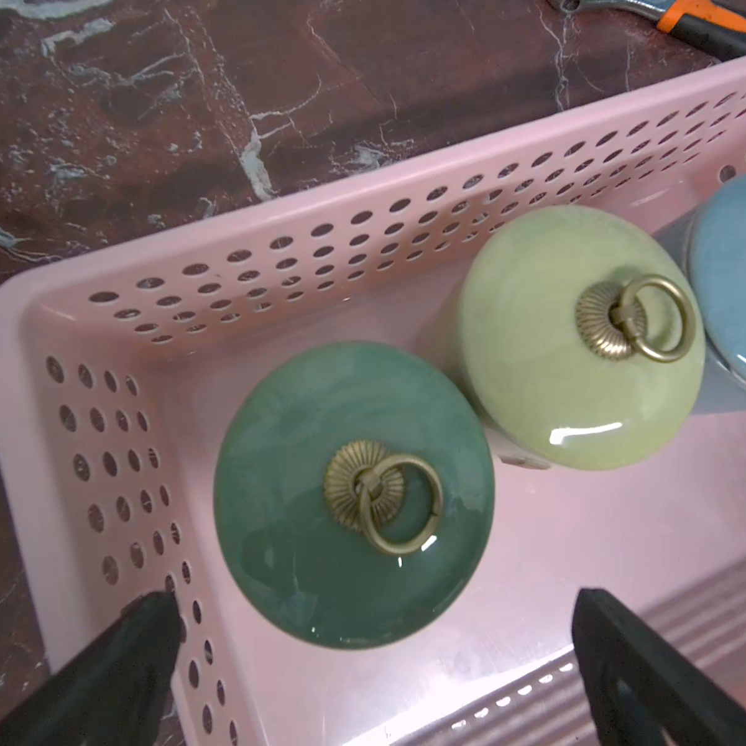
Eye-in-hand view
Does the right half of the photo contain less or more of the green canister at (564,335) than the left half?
more
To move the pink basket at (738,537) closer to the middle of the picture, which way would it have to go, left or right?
left
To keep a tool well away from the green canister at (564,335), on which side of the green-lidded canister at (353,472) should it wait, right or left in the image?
left
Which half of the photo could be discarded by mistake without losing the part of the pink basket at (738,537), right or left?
left
